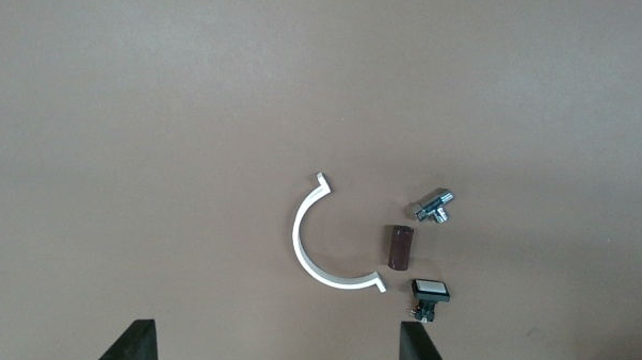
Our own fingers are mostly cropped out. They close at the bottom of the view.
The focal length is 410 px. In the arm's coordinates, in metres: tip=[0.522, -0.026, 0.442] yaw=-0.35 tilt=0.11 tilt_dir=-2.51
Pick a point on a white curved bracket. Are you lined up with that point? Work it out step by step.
White curved bracket: at (323, 190)
Spot straight below the gripper: (315, 176)
Gap right in the picture: about 0.011 m
Gap up in the picture: about -0.016 m
Picture right, in the arm's axes = (cos(yaw), sin(yaw)) = (cos(-0.35), sin(-0.35)) = (0.939, -0.343)
Picture up, in the arm's axes = (-sin(yaw), cos(yaw)) = (0.343, 0.939)
Move = gap right * picture right + gap up * picture up = 0.011 * (0.939, -0.343) + (-0.016) * (0.343, 0.939) = (0.005, -0.019) m
Target = tip + move = (0.522, -0.026) + (0.005, -0.019) = (0.527, -0.045) m
Length of the move = sqrt(0.005^2 + (-0.019)^2) = 0.01965 m
Lined up (within 0.02 m)? 0.01965 < 0.02, so yes
